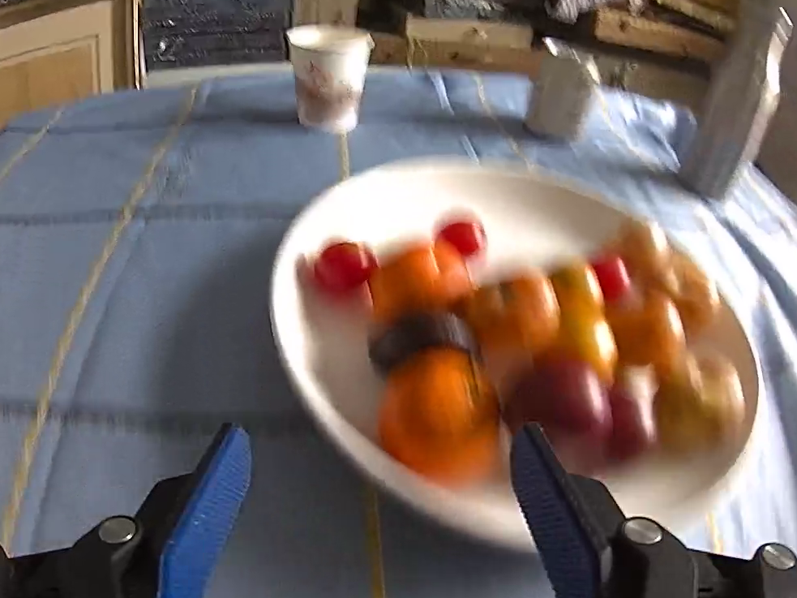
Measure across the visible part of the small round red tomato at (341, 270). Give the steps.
Real size ≈ 2.9 cm
Edge pixels: (326, 293), (359, 243)
Size in pixels = √((359 - 326)² + (293 - 243)²) = 60 px
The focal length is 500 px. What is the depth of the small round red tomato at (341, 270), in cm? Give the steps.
Distance from the camera = focal length × real size / size in pixels = 500 × 2.9 / 60 = 24.2 cm
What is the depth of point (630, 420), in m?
0.171
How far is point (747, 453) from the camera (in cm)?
16.6
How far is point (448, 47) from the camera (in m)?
1.163
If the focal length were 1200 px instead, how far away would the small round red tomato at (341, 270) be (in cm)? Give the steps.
Distance from the camera = focal length × real size / size in pixels = 1200 × 2.9 / 60 = 58.0 cm
